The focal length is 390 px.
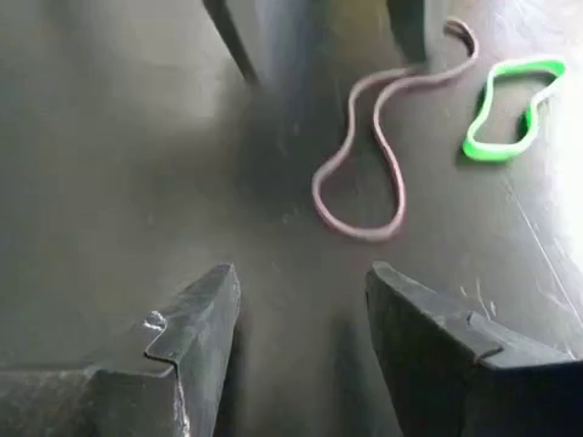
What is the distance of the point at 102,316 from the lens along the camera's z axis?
12.7 cm

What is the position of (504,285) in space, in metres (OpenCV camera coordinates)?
(0.077, 0.024, 0.146)

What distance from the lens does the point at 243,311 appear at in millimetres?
133

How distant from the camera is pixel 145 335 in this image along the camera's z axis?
64 millimetres

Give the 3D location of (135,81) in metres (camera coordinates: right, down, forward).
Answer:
(-0.072, -0.063, 0.178)

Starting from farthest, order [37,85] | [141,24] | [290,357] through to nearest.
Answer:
1. [141,24]
2. [37,85]
3. [290,357]

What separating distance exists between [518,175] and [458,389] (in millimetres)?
133

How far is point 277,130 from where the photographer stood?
0.171 meters

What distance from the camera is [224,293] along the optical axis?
0.288 ft

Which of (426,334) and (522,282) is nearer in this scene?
(426,334)

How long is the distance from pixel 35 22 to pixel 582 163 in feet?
0.878

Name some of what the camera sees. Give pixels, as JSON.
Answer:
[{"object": "green band", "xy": [509, 109]}, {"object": "dark brownish rubber band", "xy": [362, 164]}]

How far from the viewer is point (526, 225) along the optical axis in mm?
159

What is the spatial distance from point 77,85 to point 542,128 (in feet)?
0.699

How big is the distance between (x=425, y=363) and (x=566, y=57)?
21.2cm

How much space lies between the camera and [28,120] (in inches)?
6.39

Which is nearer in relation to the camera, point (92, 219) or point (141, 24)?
point (92, 219)

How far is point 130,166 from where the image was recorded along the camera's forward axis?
156 mm
